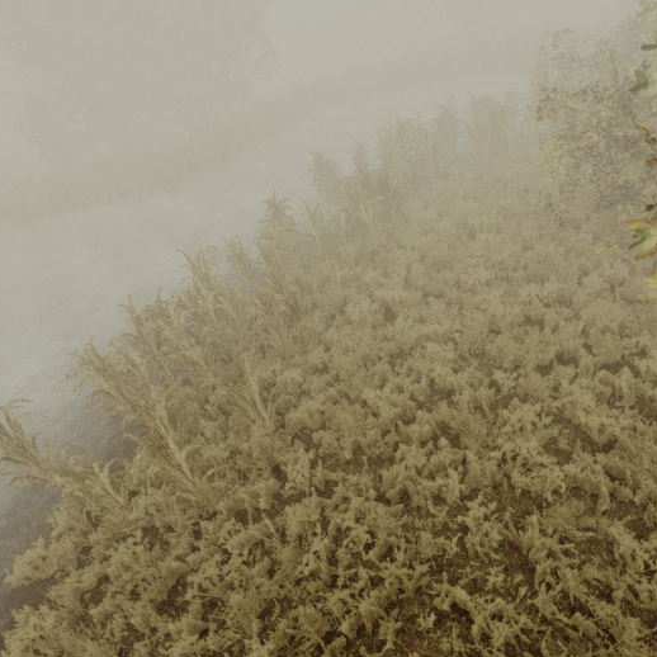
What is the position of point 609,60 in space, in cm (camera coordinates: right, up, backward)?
(545, 520, -730)

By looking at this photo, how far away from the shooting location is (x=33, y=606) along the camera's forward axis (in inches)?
230

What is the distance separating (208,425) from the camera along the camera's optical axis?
7102mm

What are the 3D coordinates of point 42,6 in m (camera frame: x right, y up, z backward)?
(-15.44, 17.52, -22.60)

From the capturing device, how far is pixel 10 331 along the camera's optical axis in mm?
13148

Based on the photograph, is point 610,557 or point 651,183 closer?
point 610,557

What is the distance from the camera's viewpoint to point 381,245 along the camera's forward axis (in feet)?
34.1

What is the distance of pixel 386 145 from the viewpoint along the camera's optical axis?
539 inches

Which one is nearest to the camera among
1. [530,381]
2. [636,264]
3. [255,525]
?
[255,525]

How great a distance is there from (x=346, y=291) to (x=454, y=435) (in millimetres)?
4224

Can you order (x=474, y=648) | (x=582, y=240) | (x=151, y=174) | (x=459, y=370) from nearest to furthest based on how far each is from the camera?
(x=474, y=648) → (x=459, y=370) → (x=582, y=240) → (x=151, y=174)

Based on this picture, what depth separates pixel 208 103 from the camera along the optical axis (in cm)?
2811

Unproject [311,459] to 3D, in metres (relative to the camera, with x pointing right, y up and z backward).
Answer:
(-0.22, -1.83, -5.79)

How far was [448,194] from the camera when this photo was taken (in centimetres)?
1093

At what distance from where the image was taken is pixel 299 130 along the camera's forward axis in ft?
85.2

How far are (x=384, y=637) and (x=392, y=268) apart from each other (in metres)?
7.06

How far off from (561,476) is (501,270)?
488cm

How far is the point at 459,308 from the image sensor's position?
26.7ft

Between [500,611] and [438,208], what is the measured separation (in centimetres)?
948

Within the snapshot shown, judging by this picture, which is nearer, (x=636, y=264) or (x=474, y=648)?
(x=474, y=648)

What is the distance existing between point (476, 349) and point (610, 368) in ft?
6.80

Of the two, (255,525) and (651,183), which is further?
(651,183)
